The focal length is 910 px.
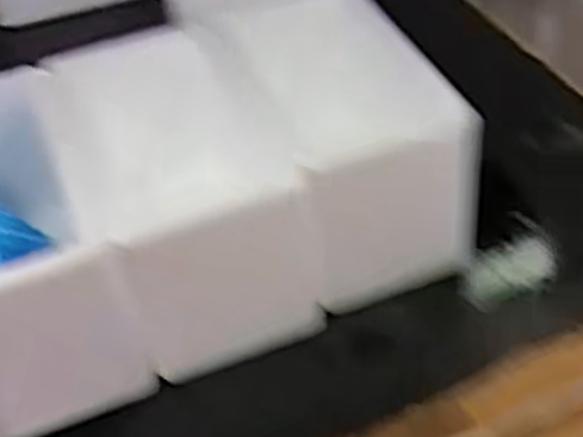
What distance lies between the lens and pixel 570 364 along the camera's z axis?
2.028 feet

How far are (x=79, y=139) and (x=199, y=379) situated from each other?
0.19m

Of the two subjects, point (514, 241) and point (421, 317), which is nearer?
point (421, 317)

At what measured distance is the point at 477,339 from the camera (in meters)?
0.63

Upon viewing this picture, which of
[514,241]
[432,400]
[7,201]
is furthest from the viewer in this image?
[514,241]

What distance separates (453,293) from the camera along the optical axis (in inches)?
26.78

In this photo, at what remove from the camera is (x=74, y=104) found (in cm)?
69.9

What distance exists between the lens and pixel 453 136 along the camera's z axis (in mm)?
572

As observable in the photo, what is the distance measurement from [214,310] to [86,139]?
0.563 ft

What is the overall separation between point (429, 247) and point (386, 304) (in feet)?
0.17

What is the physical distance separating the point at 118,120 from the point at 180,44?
0.250ft

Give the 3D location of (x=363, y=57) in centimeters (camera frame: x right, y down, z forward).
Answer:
(5.4, -12.0, 68.6)

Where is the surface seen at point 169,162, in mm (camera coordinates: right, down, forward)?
(-83, -38, 638)

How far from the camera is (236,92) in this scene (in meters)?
0.65

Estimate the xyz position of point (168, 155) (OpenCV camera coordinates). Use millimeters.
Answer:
(-84, -43, 643)

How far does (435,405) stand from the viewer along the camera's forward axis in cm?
59.7

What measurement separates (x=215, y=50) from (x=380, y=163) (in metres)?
0.17

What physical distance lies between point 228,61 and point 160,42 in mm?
71

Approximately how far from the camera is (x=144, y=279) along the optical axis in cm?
59.1

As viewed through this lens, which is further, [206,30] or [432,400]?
[206,30]

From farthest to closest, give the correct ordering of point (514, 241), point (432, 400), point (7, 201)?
point (514, 241)
point (7, 201)
point (432, 400)

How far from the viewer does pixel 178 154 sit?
640 millimetres

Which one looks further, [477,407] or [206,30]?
[206,30]
